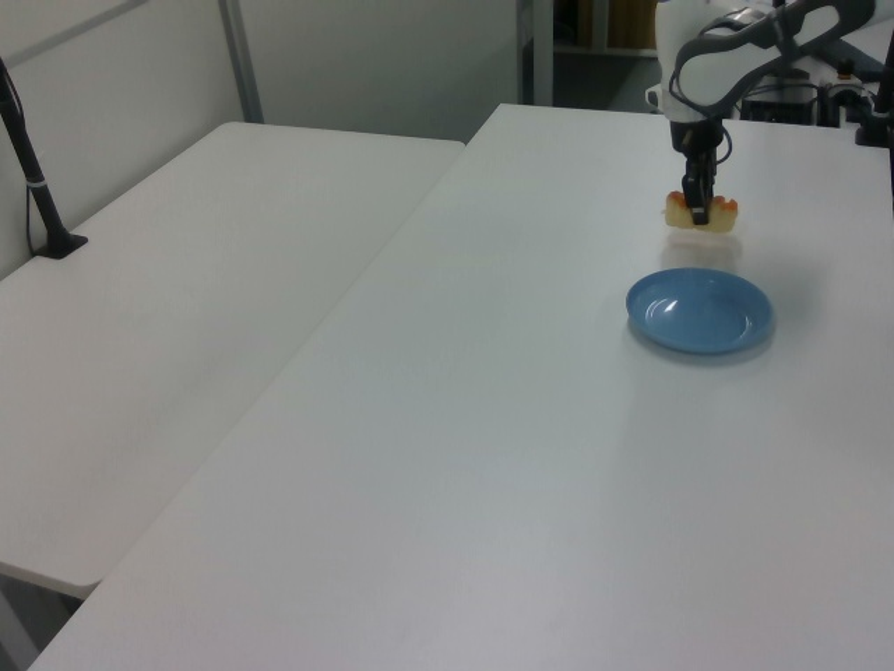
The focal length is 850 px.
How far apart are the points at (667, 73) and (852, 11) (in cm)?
30.0
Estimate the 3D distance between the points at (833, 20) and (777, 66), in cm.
8.1
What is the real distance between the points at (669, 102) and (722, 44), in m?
0.186
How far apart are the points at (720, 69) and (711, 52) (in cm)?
2.4
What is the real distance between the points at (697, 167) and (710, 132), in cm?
5.5
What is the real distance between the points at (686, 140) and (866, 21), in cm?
33.2
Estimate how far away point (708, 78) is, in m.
1.080
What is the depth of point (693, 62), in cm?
108.6
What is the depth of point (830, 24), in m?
0.975
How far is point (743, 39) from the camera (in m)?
1.039
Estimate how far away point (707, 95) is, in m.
1.095
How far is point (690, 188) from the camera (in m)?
1.283
